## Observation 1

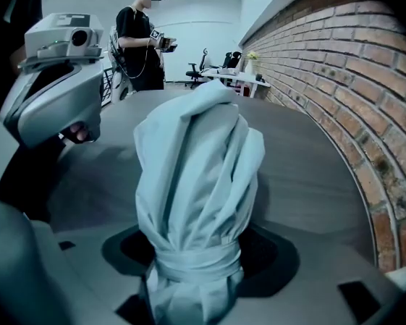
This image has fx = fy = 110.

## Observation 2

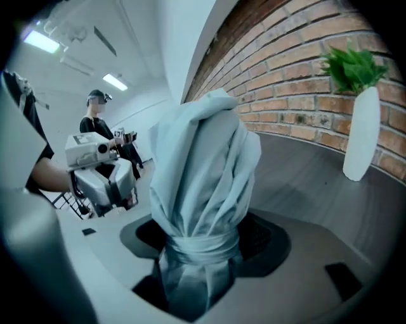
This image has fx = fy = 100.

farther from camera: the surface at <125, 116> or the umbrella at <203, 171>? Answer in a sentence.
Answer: Measured from the camera, the farther of the surface at <125, 116> and the umbrella at <203, 171> is the surface at <125, 116>.
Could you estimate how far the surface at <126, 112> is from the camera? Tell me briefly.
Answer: The scene depth at the surface at <126, 112> is 289.5 centimeters.
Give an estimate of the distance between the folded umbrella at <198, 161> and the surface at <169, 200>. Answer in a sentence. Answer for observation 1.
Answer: Measured point to point, the folded umbrella at <198, 161> and the surface at <169, 200> are 3.2 centimeters apart.
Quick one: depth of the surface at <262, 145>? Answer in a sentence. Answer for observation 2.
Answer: The surface at <262, 145> appears at a camera distance of 38.0 centimeters.
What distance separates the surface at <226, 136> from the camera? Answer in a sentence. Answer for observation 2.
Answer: The surface at <226, 136> appears at a camera distance of 6.6 centimeters.
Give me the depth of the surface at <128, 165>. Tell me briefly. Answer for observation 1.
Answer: The scene depth at the surface at <128, 165> is 16.0 centimeters.
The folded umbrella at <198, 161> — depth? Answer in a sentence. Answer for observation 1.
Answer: The camera sees the folded umbrella at <198, 161> at a depth of 6.7 centimeters.
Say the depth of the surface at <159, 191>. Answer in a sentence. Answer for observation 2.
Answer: As far as I can tell, the surface at <159, 191> is 5.9 centimeters from the camera.
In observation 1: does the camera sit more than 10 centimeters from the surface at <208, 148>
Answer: No.
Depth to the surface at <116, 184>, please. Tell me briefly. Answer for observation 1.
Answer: The surface at <116, 184> sits 13.5 centimeters from the camera.
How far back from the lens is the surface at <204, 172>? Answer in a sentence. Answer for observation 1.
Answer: The photo places the surface at <204, 172> at a depth of 6.5 centimeters.
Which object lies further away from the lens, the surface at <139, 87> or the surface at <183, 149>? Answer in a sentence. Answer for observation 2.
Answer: Comparing the surface at <139, 87> with the surface at <183, 149>, the object at greater depth is the surface at <139, 87>.
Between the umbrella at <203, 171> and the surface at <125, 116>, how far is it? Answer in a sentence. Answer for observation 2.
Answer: The distance separating the surface at <125, 116> and the umbrella at <203, 171> is roughly 450.9 centimeters.
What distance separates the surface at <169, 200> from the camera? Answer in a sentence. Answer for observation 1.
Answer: The distance from the camera to the surface at <169, 200> is 6.8 centimeters.
